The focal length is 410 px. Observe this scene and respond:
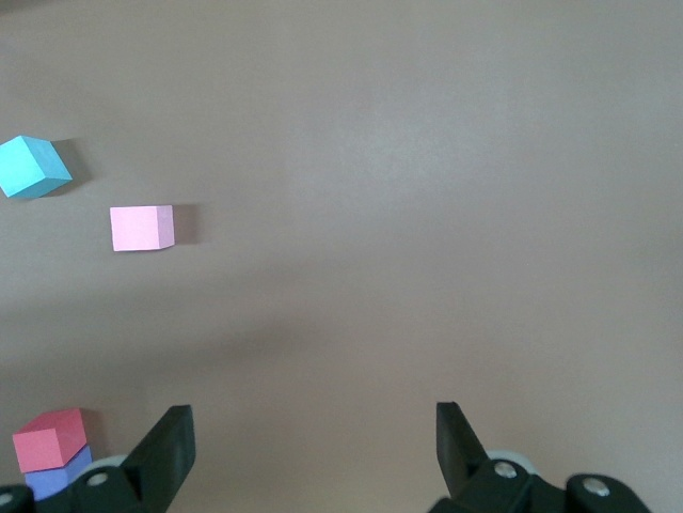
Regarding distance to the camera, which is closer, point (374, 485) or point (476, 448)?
point (476, 448)

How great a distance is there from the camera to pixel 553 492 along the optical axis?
10.3 cm

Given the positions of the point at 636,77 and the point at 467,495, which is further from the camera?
the point at 636,77

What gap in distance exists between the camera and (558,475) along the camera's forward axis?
0.678 meters

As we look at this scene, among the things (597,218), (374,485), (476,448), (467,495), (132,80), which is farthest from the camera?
(374,485)

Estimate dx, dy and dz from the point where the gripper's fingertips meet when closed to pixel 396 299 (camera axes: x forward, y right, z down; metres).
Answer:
(0.470, 0.091, 0.004)

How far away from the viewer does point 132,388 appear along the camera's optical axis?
64.0 centimetres

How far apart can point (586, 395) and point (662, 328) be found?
0.525 ft

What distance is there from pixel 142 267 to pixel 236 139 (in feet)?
0.780

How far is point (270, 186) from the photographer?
0.608 meters

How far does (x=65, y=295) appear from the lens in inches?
24.36

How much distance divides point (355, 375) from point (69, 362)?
1.453 ft

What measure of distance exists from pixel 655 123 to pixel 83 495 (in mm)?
782

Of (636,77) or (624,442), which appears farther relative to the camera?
(624,442)

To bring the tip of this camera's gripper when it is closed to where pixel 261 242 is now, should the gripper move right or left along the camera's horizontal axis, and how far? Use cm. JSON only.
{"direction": "left", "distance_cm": 11.2}

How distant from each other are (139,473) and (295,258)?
0.513 metres

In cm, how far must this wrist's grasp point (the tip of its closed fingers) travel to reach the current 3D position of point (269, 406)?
52.6

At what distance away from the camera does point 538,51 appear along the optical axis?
595 mm

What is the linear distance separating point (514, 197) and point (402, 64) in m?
0.256

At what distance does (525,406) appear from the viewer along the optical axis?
662 millimetres

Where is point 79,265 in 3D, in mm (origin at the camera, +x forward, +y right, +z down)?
(614, -396, 11)

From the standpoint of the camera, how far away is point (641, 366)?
65.9cm

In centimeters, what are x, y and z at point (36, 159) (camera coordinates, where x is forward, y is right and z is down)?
(53.6, -40.3, -12.9)

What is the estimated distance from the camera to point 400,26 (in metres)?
0.586

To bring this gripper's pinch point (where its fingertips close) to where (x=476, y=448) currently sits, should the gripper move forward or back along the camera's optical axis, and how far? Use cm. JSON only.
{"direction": "back", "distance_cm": 4.7}

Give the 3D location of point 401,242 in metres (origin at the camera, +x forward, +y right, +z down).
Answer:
(0.624, 0.087, -0.024)

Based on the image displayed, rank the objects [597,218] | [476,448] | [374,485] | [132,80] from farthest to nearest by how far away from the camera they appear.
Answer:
[374,485], [597,218], [132,80], [476,448]
